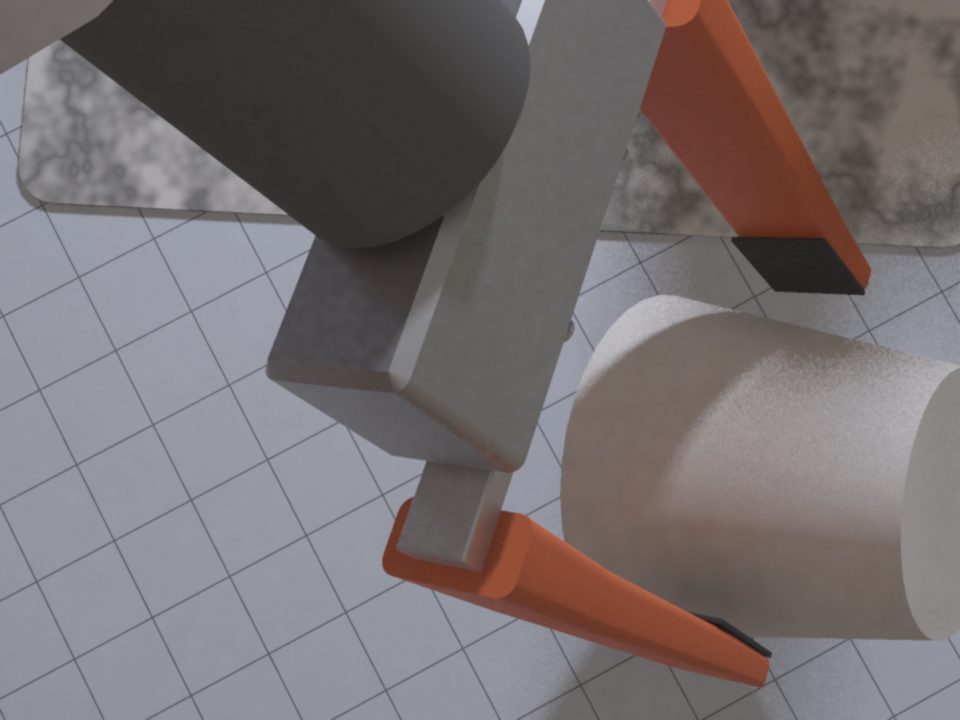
- camera-to-cup at 769,474 distance (inches): 12.2
- the spot at 745,137 observed depth (inches): 11.6
- the spot at 519,175 z distance from camera (inches): 8.8
